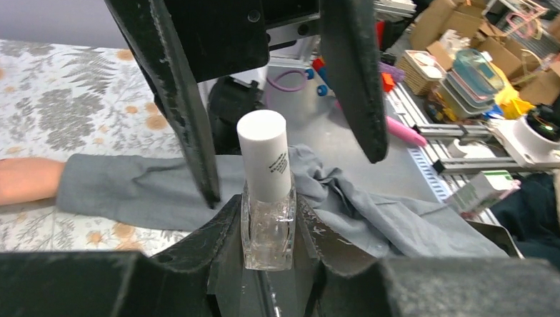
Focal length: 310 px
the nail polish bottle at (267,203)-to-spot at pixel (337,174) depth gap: 0.40 m.
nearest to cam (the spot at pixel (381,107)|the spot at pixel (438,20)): The spot at pixel (381,107).
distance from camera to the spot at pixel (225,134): 0.54 m.
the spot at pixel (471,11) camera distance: 2.71 m.
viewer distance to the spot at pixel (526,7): 3.35 m.
